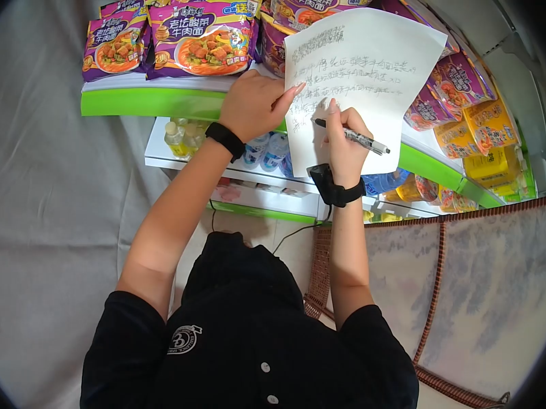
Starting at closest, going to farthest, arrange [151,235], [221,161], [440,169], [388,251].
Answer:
[151,235], [221,161], [440,169], [388,251]

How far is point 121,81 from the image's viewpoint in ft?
0.77

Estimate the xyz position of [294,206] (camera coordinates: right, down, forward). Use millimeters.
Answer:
(131, 13, 1262)

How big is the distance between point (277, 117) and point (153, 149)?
593 mm

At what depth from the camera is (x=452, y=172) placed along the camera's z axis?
0.40 metres

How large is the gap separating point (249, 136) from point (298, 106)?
3.65 inches

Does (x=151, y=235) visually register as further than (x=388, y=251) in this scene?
No

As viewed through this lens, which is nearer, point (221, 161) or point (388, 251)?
point (221, 161)

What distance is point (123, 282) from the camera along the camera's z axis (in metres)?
0.19

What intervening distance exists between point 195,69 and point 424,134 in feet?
1.53

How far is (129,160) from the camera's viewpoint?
54.0cm

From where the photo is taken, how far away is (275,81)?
233 millimetres

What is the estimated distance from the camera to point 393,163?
0.35m

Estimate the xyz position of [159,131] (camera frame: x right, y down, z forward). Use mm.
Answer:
(-423, -276, 665)

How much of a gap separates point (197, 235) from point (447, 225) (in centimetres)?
131.4

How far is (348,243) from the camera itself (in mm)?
325

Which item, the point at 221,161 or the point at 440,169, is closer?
the point at 221,161

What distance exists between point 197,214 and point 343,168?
20.8cm

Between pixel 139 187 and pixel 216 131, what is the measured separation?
0.53 m

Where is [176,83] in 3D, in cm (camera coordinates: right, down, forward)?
(-15.0, -19.1, 26.4)

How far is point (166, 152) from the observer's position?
681mm

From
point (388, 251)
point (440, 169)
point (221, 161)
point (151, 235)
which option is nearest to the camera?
point (151, 235)

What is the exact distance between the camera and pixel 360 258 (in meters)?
0.34
